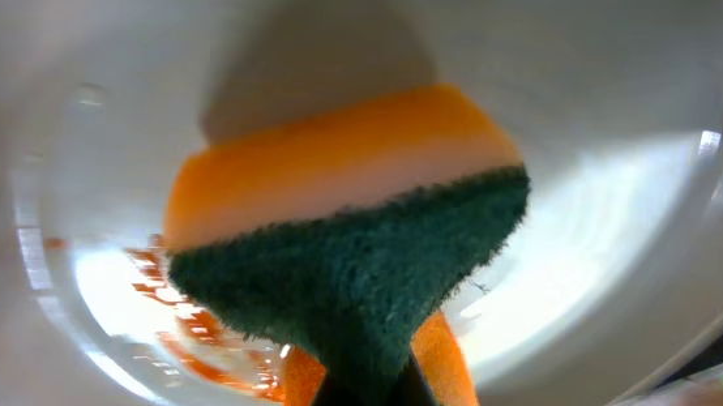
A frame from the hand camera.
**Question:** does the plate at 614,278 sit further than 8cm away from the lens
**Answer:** Yep.

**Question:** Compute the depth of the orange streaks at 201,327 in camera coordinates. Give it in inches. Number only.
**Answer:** 4.3

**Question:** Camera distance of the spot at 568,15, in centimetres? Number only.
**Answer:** 8.1

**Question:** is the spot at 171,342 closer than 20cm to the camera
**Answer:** Yep.

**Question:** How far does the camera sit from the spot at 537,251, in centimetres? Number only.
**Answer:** 11.8

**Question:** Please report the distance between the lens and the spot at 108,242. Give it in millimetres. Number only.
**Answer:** 91

